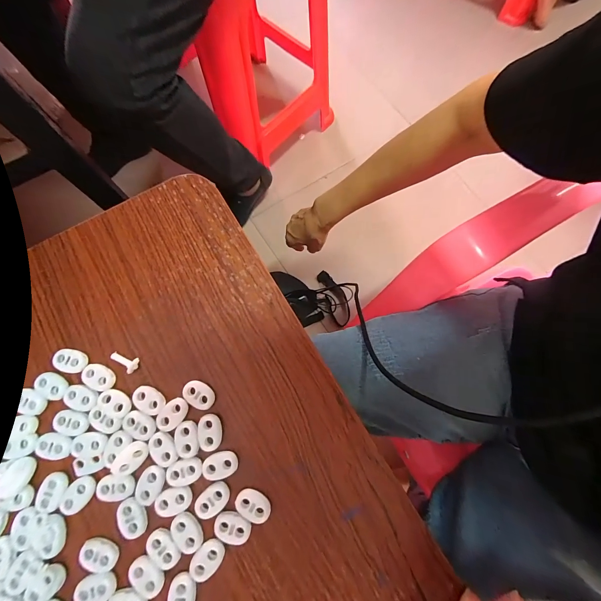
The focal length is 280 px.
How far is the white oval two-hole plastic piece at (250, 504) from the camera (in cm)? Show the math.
Opposite edges: (237, 494), (269, 517)
True span ≈ 2.4 cm
Span in the image = √((269 - 237)² + (517 - 494)²) = 39 px
Depth = focal length · true span / span in the image = 280 · 2.4 / 39 = 17.2 cm
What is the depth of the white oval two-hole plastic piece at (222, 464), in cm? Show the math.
Opposite edges: (202, 465), (238, 465)
True span ≈ 2.3 cm
Span in the image = 238 - 202 = 36 px
Depth = focal length · true span / span in the image = 280 · 2.3 / 36 = 17.9 cm
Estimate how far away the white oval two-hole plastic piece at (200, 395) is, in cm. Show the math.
Opposite edges: (184, 385), (213, 404)
True span ≈ 2.4 cm
Span in the image = √((213 - 184)² + (404 - 385)²) = 35 px
Depth = focal length · true span / span in the image = 280 · 2.4 / 35 = 19.2 cm
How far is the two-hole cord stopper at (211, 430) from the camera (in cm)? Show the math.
Opposite edges: (209, 413), (210, 452)
True span ≈ 2.6 cm
Span in the image = √((210 - 209)² + (452 - 413)²) = 39 px
Depth = focal length · true span / span in the image = 280 · 2.6 / 39 = 18.7 cm
